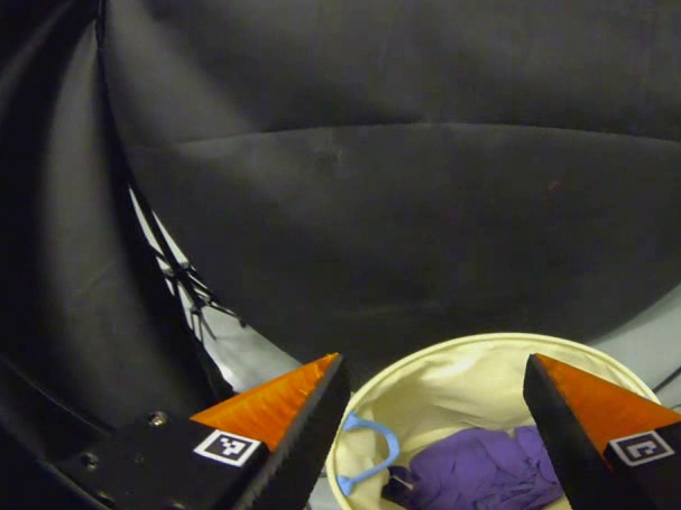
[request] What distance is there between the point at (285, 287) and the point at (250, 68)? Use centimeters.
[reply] roughly 38.5 cm
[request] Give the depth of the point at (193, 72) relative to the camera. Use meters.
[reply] roughly 0.365 m
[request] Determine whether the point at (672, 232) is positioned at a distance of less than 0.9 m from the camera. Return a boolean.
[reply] true
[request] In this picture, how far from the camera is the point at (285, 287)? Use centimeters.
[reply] roughly 60.2 cm
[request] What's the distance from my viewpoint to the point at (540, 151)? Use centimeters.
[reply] roughly 40.6 cm
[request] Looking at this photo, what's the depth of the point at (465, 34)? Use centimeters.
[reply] roughly 32.0 cm
